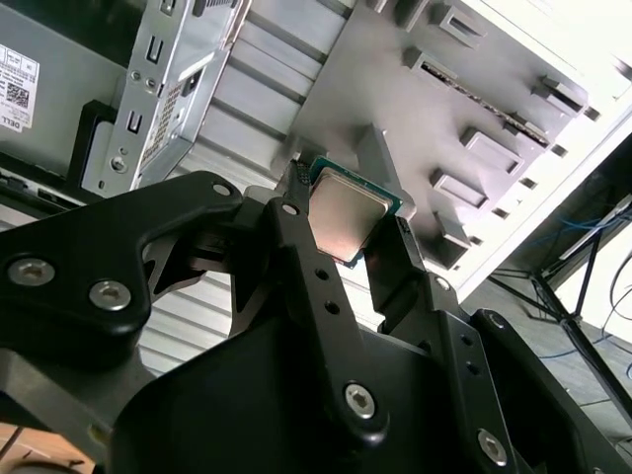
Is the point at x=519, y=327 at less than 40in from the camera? No
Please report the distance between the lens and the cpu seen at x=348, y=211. About 5.9in
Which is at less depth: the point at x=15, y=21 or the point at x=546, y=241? The point at x=15, y=21
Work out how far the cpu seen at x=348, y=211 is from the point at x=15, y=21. About 7.2in
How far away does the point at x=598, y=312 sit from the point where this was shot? About 57.0in
